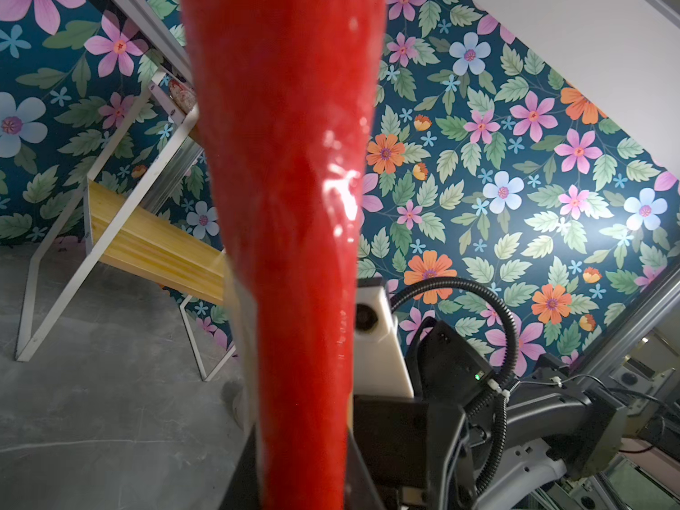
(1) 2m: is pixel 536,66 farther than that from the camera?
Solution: no
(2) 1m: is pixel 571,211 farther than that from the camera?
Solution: no
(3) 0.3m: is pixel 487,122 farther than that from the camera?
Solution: yes
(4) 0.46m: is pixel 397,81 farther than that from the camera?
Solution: yes
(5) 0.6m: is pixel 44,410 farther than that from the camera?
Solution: no
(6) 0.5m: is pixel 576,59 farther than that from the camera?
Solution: yes
